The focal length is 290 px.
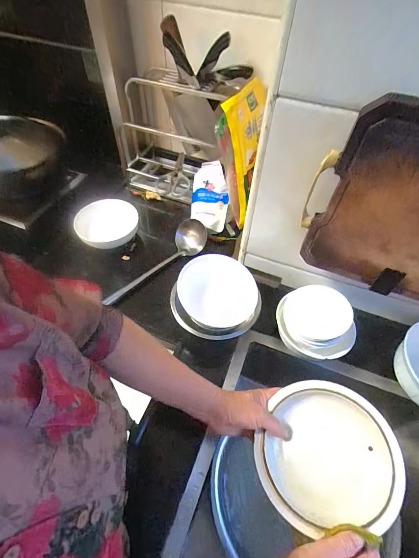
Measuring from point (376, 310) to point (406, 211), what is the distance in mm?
258

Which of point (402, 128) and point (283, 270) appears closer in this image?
point (402, 128)

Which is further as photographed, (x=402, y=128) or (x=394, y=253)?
(x=394, y=253)

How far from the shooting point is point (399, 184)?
0.357 m

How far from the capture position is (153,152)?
0.921m

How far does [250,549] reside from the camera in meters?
0.509

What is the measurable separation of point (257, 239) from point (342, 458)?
386mm

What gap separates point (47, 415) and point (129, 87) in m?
0.788

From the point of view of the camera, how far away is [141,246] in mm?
1011

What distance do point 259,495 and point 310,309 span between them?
0.380 m

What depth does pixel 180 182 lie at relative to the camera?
2.659ft

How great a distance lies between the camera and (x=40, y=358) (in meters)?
0.244

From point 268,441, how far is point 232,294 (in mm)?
285

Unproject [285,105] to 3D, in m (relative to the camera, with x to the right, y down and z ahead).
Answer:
(0.099, -0.226, 0.374)

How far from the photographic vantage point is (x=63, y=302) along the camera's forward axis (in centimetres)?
31.8

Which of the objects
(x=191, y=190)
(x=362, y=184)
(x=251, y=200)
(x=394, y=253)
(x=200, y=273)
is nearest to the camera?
(x=362, y=184)

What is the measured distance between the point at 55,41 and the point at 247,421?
93.7 cm

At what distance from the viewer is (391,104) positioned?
0.980 ft

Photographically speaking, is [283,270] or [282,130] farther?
[283,270]

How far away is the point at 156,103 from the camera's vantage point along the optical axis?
0.737 meters

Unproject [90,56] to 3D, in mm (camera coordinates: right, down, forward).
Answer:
(-300, -559, 722)

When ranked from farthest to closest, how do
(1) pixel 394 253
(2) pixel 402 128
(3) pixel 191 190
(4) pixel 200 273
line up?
(3) pixel 191 190, (4) pixel 200 273, (1) pixel 394 253, (2) pixel 402 128

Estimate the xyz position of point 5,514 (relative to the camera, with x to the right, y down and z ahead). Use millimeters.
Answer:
(-133, 153, 187)
